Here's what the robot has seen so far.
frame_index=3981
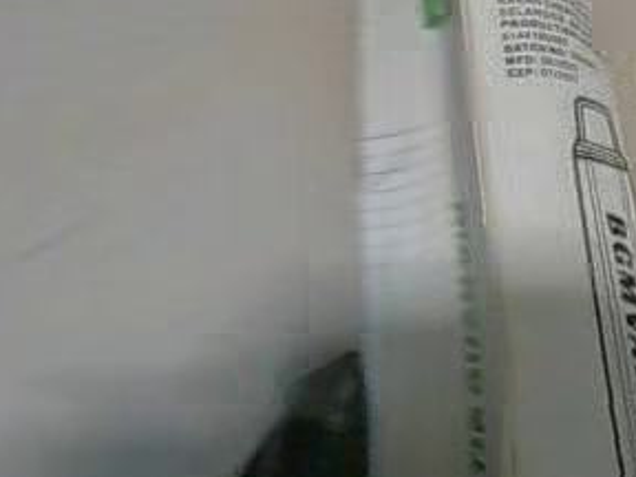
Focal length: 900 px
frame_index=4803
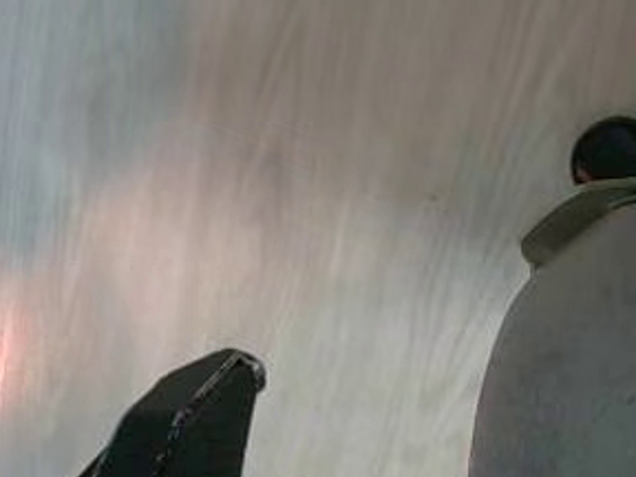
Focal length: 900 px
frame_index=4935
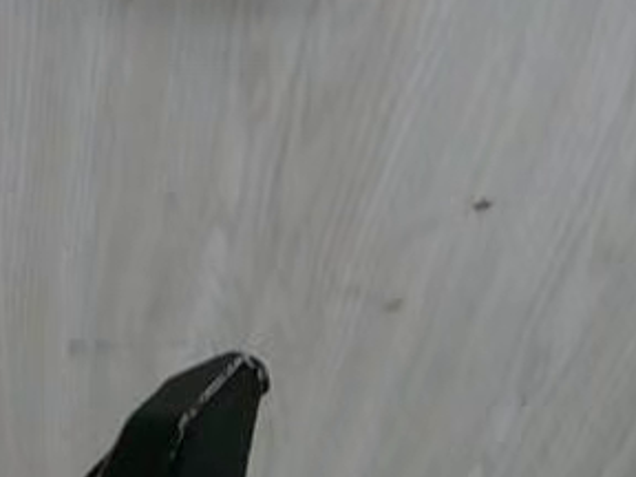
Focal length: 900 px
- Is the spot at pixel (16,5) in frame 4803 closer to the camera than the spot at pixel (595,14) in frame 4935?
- No.
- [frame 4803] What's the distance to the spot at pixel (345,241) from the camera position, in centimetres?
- About 64.5 cm.
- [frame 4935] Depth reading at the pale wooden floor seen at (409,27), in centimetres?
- About 38.7 cm.
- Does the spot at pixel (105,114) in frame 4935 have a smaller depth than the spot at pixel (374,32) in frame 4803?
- Yes.
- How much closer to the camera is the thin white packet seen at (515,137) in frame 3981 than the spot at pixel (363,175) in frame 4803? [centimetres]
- 52.8 cm.
